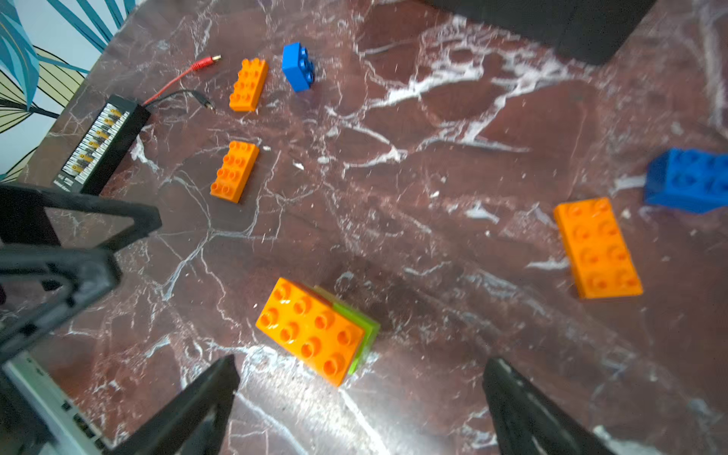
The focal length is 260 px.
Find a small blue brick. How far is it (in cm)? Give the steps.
Position in the image: (297, 67)
Edges: (284, 72), (310, 62)
Size in pixels = √((310 - 284)² + (72 - 62)²) = 28 px
Actual size ≈ 2.9 cm
Depth = focal length × actual size / size in pixels = 260 × 2.9 / 28 = 26.9 cm
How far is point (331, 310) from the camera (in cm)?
15.7
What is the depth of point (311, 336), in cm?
15.1
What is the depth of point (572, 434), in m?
0.06
